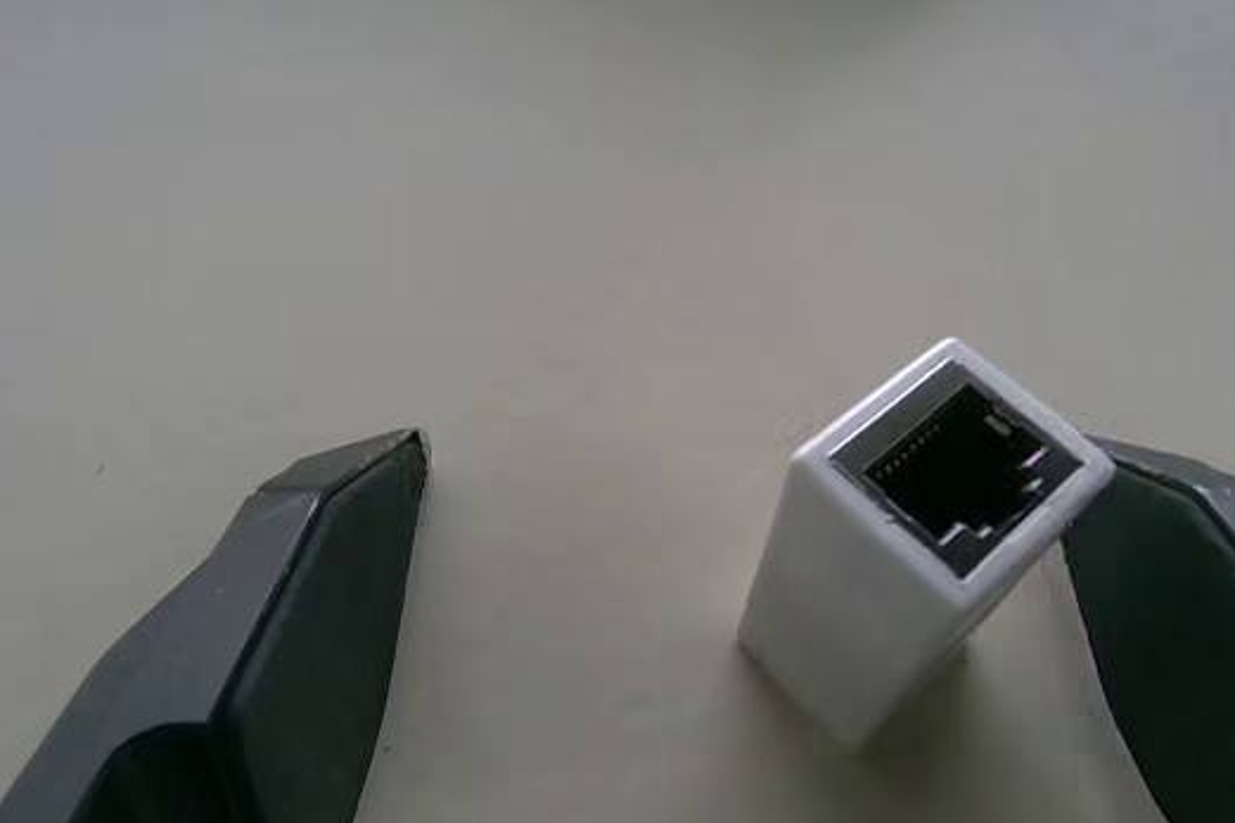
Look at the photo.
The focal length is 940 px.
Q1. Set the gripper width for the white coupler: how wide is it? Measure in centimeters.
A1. approx. 2.0 cm

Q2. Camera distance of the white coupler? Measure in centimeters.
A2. approx. 7.4 cm

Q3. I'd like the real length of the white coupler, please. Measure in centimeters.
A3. approx. 3.7 cm

